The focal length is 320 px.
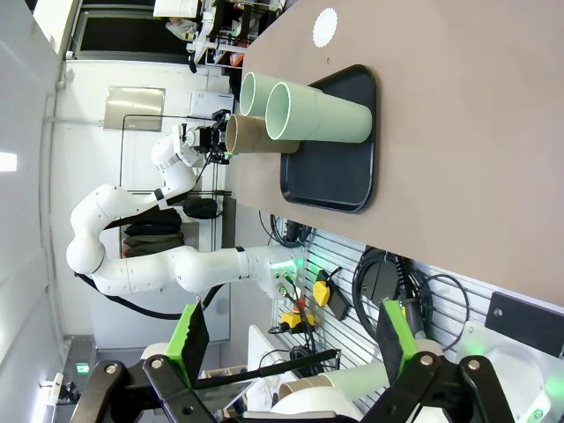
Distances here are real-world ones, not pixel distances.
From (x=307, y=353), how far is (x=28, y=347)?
3.31 metres

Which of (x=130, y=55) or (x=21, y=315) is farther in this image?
(x=130, y=55)

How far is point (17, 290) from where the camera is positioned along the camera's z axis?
2.23 metres

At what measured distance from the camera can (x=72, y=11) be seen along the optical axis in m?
2.85

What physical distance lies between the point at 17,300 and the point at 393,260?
3.29 metres

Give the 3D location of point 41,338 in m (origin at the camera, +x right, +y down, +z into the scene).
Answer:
(-2.886, 1.432, 2.813)

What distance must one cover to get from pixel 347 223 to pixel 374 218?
0.07 meters

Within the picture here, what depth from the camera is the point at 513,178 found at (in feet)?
0.93

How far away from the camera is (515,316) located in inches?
14.64

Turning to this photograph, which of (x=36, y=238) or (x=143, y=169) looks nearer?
(x=36, y=238)

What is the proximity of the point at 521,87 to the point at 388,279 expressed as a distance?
18.83 inches

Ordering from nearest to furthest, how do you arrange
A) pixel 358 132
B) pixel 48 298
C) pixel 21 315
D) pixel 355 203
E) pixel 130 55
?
pixel 358 132, pixel 355 203, pixel 21 315, pixel 48 298, pixel 130 55

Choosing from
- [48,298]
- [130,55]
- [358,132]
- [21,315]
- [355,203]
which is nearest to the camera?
[358,132]

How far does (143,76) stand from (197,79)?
763mm

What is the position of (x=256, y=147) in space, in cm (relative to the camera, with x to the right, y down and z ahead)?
(-5.8, -15.3, 66.5)

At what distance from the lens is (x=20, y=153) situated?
2346mm

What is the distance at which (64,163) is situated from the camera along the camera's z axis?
3.33m

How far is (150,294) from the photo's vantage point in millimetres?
3803

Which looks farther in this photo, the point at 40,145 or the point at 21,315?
the point at 40,145

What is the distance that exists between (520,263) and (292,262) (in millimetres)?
778

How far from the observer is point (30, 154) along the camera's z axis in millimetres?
2618

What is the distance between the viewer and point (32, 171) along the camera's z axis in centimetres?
271.5

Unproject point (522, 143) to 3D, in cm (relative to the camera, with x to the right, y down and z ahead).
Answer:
(26.0, -8.3, 26.8)
